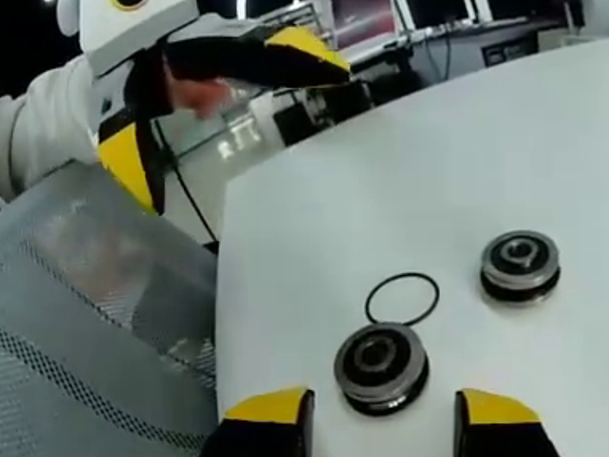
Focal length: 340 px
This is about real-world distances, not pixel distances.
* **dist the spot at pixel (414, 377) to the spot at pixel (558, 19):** 2594 mm
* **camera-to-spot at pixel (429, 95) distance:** 579 mm
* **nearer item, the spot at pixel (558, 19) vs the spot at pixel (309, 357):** the spot at pixel (309, 357)
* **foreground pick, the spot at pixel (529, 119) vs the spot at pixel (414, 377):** the spot at pixel (414, 377)
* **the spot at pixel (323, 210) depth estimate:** 330 mm
